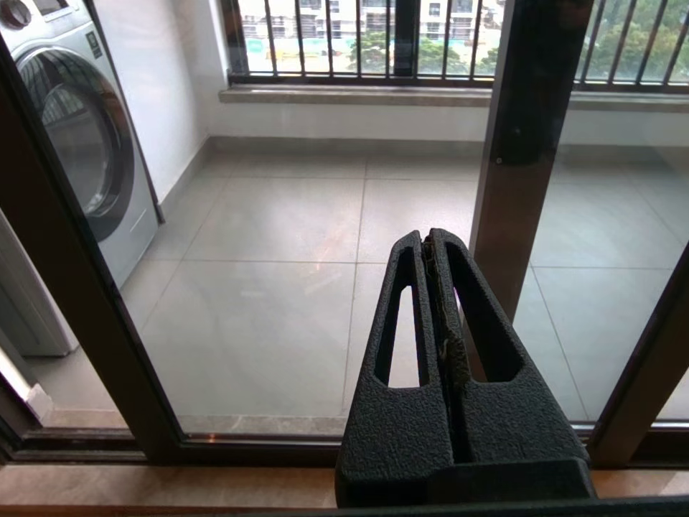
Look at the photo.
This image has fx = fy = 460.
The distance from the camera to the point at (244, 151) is 23 inches.
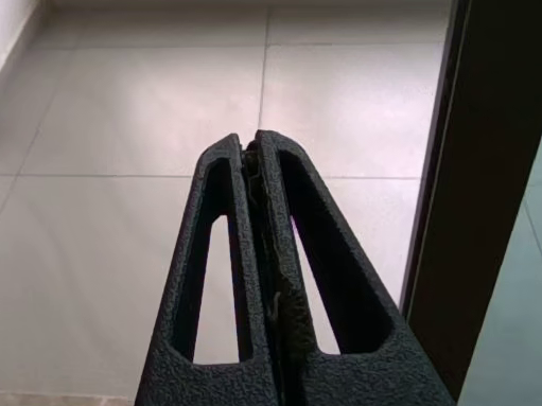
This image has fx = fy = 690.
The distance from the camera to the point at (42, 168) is 65 inches.
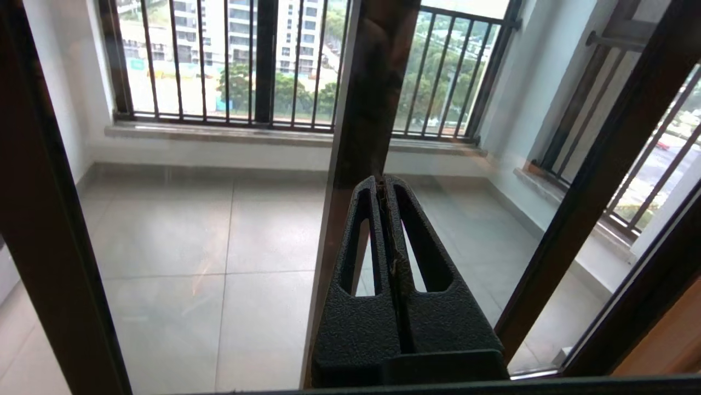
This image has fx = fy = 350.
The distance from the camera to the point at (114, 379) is 27 inches.
